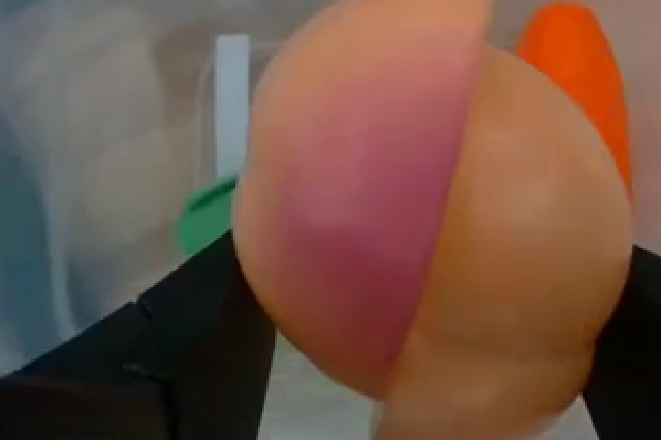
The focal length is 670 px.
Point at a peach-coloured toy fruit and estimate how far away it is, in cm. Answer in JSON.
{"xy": [430, 215], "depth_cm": 7.3}
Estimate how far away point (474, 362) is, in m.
0.077
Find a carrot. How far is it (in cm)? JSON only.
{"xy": [564, 46], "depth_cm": 18.6}
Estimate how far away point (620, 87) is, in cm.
18.9
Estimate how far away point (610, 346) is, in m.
0.084
